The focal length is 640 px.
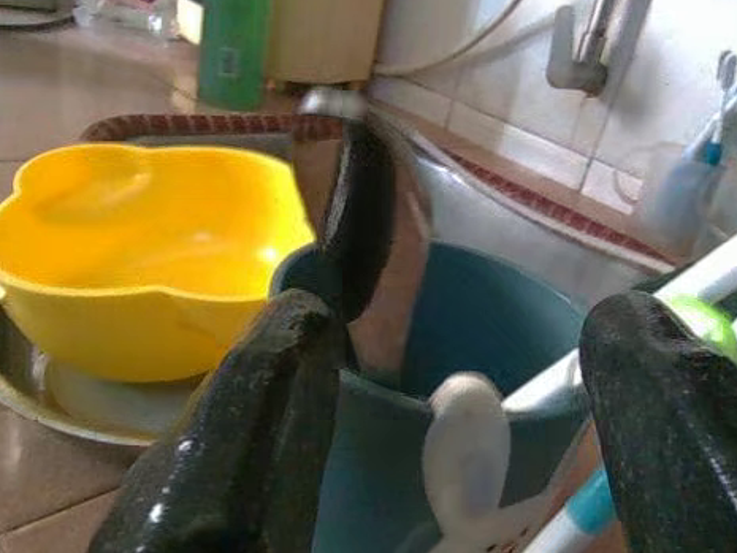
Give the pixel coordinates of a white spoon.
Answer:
(468, 439)

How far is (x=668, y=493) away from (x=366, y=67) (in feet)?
2.500

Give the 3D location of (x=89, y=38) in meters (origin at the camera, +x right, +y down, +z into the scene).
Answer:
(-0.330, -0.283, 0.787)

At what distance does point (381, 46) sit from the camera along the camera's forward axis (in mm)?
794

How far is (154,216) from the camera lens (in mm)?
276

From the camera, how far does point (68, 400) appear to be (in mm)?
222

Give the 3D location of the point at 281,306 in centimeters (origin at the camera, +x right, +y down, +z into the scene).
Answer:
(-1.3, 0.4, 9.4)

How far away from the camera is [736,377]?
0.066m

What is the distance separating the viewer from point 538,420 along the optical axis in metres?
0.120

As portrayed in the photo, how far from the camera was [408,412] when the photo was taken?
116mm

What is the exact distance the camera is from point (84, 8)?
0.813 metres

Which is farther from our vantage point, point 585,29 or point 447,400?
point 585,29

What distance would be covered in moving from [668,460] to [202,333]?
155 mm

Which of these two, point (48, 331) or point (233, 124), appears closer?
point (48, 331)

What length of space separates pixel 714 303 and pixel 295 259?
98 mm

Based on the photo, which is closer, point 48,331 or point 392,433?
point 392,433

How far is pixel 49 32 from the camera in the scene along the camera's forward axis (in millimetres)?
779

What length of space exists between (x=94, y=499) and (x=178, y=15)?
76.3 cm
